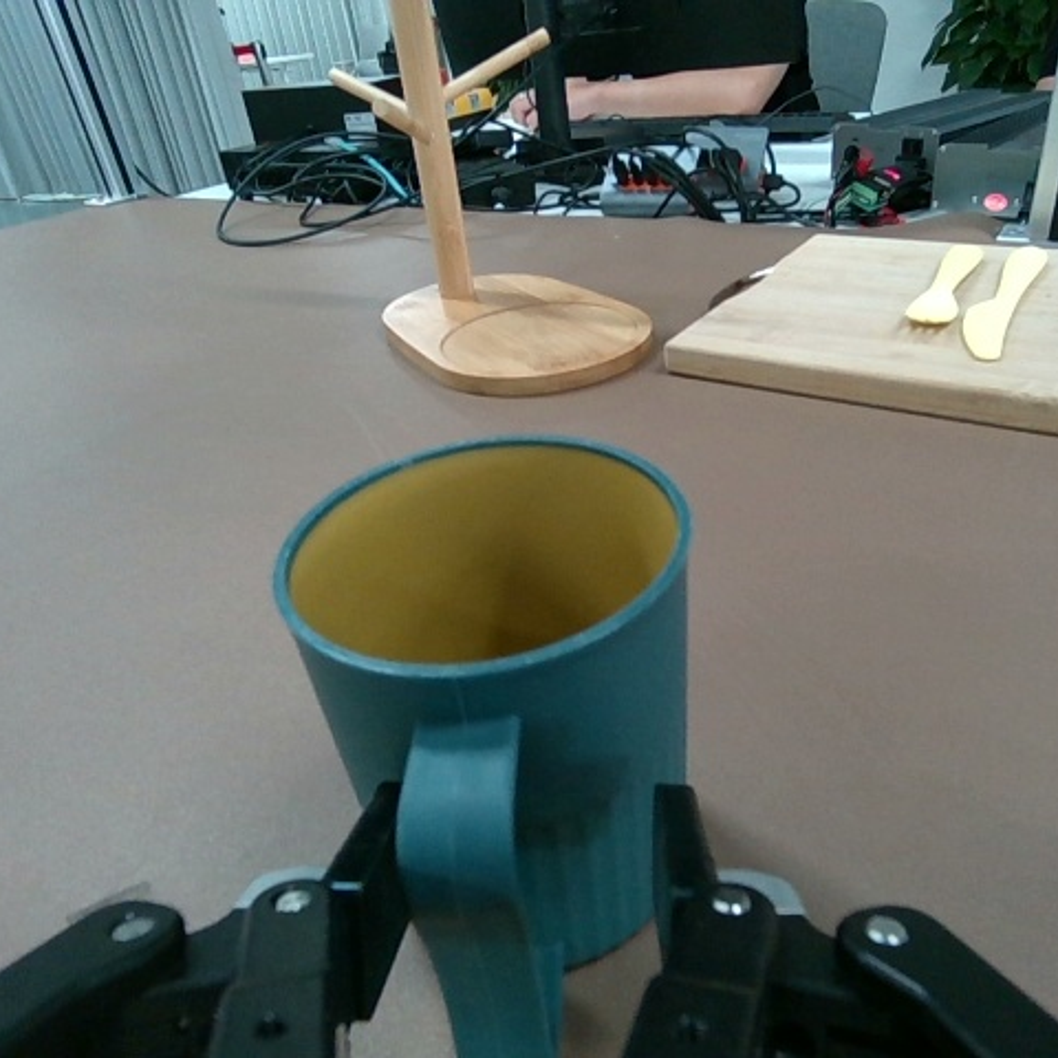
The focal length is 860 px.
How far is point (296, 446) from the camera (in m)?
0.444
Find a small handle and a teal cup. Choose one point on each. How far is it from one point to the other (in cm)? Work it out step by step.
Small handle: at (499, 975), depth ≈ 13.9 cm
Teal cup: at (483, 596), depth ≈ 20.8 cm
Gap across the image ≈ 5.9 cm
Depth gap = 20.8 - 13.9 = 6.9 cm
Straight-line distance = √(gap across the image² + depth gap²) = √(5.9² + 6.9²) = 9.1 cm
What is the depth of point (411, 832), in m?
0.126
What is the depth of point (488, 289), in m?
0.606
